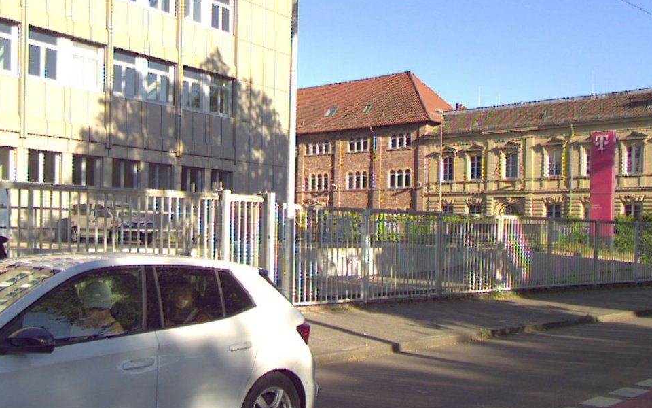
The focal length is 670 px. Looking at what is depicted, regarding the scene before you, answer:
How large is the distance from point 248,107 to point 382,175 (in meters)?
28.1

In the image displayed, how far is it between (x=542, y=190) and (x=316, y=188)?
71.4 feet

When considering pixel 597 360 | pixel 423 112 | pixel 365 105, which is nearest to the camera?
pixel 597 360

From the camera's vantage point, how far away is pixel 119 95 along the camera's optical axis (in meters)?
32.4

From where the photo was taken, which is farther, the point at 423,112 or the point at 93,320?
the point at 423,112

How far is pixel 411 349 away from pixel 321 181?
6312 centimetres

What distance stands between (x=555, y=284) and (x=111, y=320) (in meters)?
17.0

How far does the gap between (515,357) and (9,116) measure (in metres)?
24.6

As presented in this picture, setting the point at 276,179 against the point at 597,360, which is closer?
the point at 597,360

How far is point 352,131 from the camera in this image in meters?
68.6

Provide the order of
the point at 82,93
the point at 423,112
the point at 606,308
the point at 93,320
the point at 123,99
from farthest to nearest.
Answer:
the point at 423,112
the point at 123,99
the point at 82,93
the point at 606,308
the point at 93,320

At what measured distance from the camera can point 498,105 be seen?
6521cm

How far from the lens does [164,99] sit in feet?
115

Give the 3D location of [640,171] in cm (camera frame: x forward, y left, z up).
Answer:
(5465, -2256, 220)

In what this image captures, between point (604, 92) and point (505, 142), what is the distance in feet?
28.2

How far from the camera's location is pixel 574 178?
2248 inches

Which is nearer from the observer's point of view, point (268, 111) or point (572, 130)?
point (268, 111)

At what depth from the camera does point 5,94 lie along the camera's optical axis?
89.4 feet

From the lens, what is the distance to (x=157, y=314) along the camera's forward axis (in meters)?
3.95

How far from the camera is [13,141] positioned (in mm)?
27373

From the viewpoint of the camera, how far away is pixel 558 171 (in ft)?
190

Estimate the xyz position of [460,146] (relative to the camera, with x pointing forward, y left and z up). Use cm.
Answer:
(6235, -1133, 474)

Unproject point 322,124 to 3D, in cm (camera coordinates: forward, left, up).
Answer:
(7023, 60, 783)
